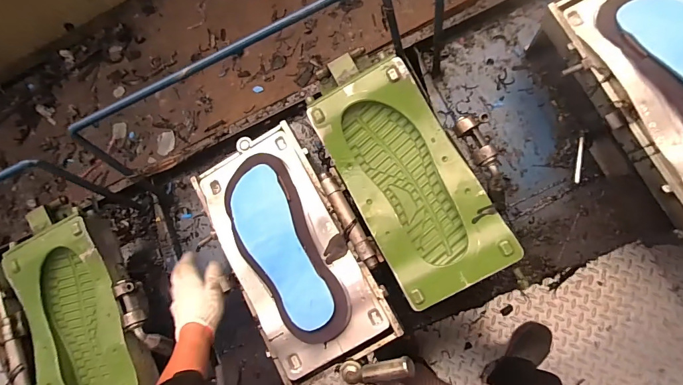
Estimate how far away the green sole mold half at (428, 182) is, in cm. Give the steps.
Edges: (344, 53), (471, 286)
Real size ≈ 40.8 cm
Apparent size = √((471 - 344)² + (286 - 53)²) = 265 px
Focal length ≈ 370 px
Distance from the camera = focal length × real size / apparent size = 370 × 40.8 / 265 = 57.0 cm
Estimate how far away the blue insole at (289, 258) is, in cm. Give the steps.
Edges: (245, 173), (315, 330)
Real size ≈ 25.6 cm
Apparent size = √((315 - 245)² + (330 - 173)²) = 172 px
Distance from the camera = focal length × real size / apparent size = 370 × 25.6 / 172 = 55.1 cm
